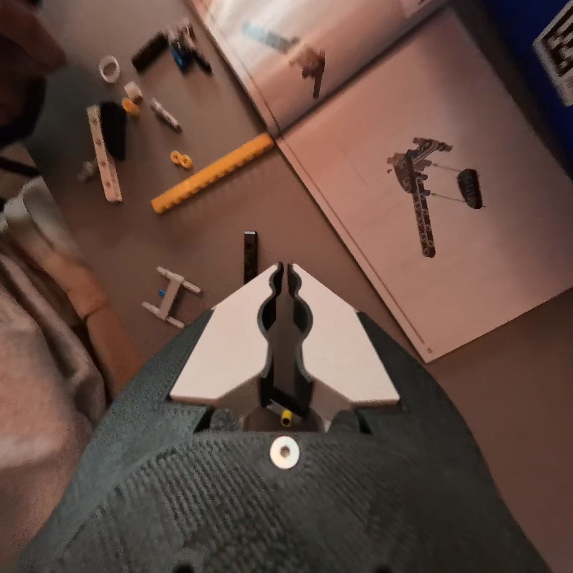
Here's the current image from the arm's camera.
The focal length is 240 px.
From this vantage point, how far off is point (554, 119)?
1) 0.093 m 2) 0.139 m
2) 0.139 m
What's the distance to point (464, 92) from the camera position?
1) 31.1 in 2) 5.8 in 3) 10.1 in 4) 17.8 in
2) 5.8 in
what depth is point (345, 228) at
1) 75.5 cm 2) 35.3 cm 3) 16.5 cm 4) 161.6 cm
3) 16.5 cm
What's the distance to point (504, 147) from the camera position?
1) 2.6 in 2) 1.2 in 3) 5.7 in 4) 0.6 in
3) 5.7 in
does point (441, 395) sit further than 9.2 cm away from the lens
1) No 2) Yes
1) No
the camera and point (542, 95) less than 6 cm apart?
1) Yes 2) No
2) No
